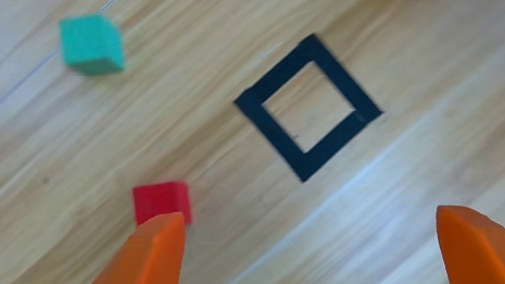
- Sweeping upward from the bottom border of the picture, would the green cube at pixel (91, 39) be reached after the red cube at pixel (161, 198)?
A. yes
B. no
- A. yes
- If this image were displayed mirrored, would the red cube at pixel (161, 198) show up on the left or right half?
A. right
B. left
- A. right
